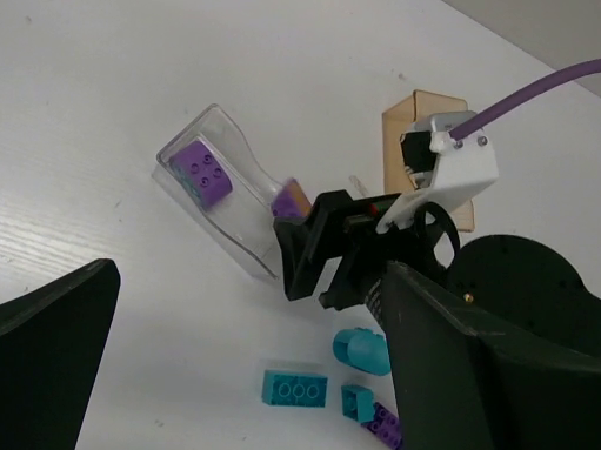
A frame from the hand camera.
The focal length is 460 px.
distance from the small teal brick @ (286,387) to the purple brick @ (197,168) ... 236 mm
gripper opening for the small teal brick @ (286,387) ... 33 mm
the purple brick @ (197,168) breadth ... 41 mm
